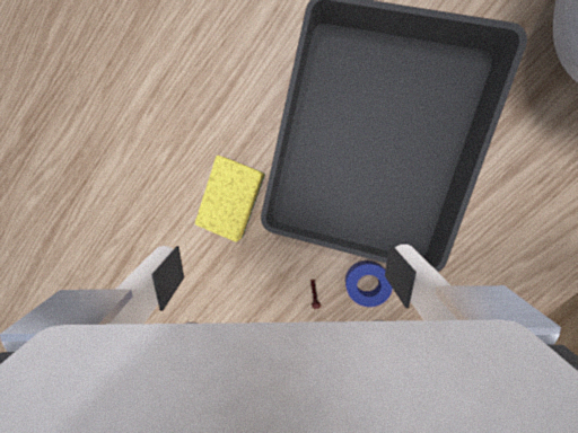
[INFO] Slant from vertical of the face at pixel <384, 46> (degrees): 90 degrees
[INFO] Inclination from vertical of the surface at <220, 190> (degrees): 90 degrees
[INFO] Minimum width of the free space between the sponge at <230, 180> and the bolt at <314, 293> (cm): 11.8 centimetres
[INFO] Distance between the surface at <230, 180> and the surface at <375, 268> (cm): 22.9 centimetres
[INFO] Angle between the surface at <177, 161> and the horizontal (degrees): 0 degrees
